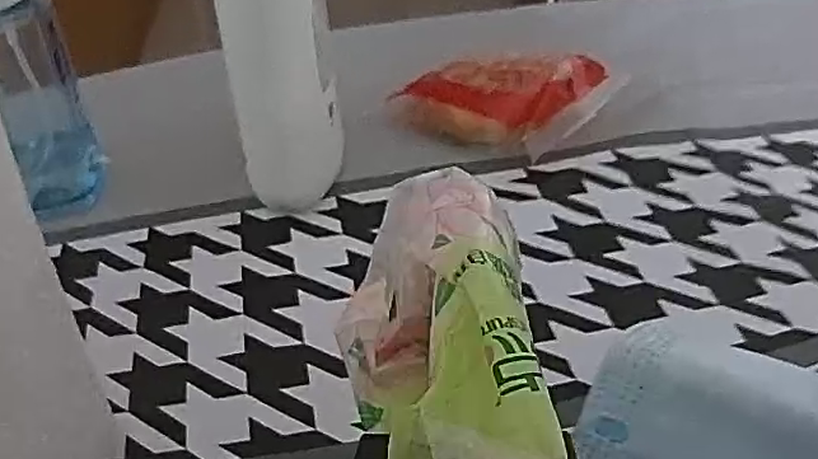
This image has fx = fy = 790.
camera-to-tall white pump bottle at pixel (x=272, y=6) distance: 237 mm
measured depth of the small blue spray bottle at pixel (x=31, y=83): 260 mm
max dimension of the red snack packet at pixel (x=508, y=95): 85 mm
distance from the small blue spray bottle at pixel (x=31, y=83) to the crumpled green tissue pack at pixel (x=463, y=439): 249 mm
